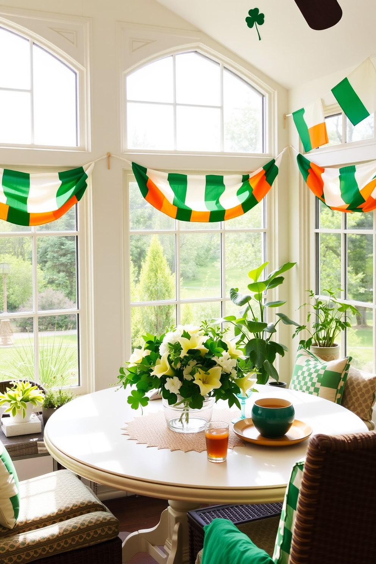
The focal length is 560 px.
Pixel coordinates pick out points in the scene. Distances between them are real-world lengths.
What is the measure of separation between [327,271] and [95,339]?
1575 mm

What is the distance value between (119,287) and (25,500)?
1.55 metres

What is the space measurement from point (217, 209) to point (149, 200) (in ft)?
1.51

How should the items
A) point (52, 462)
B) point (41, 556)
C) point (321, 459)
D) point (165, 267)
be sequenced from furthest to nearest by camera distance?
point (165, 267), point (52, 462), point (41, 556), point (321, 459)

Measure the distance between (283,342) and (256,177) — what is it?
46.7 inches

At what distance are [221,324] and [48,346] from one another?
112 centimetres

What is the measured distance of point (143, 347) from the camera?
7.05 ft

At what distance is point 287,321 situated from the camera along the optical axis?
11.2 ft

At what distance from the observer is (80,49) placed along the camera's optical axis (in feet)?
10.9

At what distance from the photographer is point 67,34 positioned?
10.8ft

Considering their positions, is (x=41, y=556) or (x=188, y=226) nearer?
(x=41, y=556)

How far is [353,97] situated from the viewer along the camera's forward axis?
304 cm

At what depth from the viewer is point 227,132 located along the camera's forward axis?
12.5 ft

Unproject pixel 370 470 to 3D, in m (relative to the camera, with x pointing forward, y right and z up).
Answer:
(1.30, 0.43, -0.44)

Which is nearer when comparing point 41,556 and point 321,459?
point 321,459

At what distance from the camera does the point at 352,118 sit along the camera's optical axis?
3057 millimetres

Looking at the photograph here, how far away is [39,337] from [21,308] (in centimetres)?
21

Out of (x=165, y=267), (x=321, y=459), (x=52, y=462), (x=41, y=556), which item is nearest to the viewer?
(x=321, y=459)

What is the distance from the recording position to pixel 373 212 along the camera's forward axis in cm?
321

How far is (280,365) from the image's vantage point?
3982mm

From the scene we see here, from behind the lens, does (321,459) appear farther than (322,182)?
No

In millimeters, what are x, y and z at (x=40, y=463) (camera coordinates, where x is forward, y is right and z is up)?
(3074, -817, -1006)

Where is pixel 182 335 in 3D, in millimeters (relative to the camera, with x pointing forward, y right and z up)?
(2068, -20, -200)
